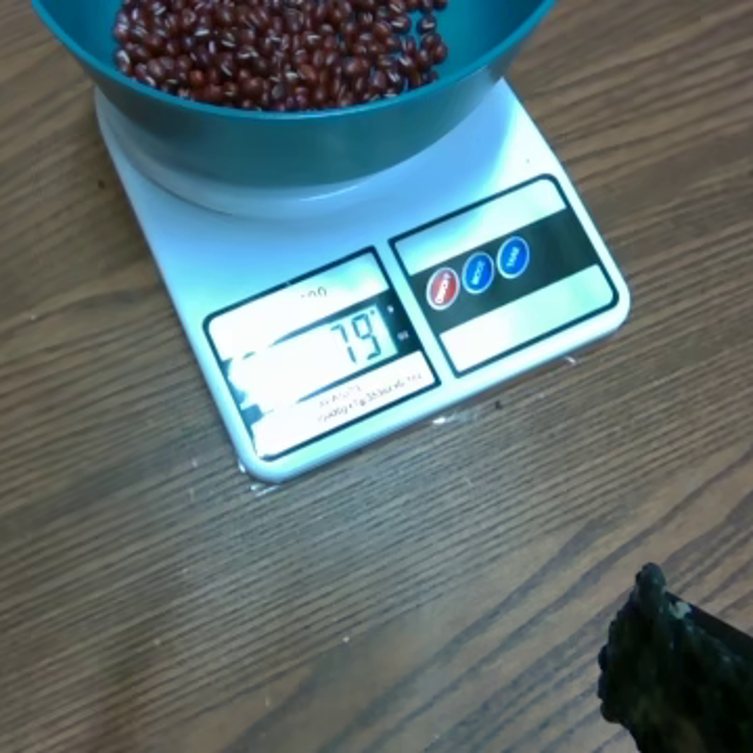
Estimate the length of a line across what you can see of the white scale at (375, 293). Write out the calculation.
Real size ≈ 15.0 cm
Opposite edges: (172, 297), (542, 140)
Size in the image = sqrt((542 - 172)^2 + (297 - 140)^2) = 402 px
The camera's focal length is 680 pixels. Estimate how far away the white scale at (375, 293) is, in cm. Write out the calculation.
Distance from the camera = focal length * real size / size in the image = 680 * 15.0 / 402 = 25.4 cm
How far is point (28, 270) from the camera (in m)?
0.268
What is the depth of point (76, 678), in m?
0.225
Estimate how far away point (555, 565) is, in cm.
23.2
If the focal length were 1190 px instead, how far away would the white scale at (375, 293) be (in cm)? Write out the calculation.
Distance from the camera = focal length * real size / size in the image = 1190 * 15.0 / 402 = 44.4 cm
